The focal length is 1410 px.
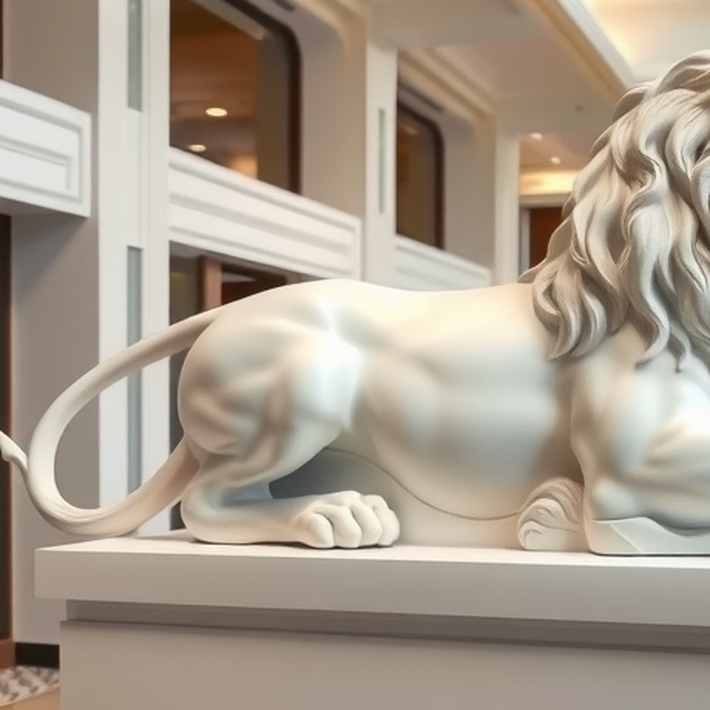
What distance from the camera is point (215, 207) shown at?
8.51 meters

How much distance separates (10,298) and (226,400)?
4594mm

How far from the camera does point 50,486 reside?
2849 millimetres

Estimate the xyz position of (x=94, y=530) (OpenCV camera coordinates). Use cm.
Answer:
(-52, 35, 287)

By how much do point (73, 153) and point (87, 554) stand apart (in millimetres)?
4519

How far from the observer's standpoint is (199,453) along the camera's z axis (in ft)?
9.10

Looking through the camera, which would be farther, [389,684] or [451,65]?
[451,65]

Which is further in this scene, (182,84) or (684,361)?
(182,84)

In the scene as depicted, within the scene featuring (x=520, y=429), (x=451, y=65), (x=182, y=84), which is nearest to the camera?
(x=520, y=429)

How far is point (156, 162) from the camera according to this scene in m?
7.46

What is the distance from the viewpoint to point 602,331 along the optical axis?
7.97 feet

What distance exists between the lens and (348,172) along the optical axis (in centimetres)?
1101

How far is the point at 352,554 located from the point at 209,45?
25.8 feet

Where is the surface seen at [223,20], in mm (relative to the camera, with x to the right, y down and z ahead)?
(-886, -2283, 9979)

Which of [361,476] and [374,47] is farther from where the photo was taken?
[374,47]

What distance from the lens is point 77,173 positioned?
6.87m

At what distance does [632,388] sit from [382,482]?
0.56 m

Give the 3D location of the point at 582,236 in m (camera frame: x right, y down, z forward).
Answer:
(0.40, -0.21, 2.46)

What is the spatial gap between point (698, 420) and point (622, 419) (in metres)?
0.13

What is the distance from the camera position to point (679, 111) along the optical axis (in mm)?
2482

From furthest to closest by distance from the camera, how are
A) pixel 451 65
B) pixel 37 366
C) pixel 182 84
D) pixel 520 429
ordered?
pixel 451 65
pixel 182 84
pixel 37 366
pixel 520 429

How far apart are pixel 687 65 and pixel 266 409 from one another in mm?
997

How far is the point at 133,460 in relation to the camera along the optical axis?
734cm
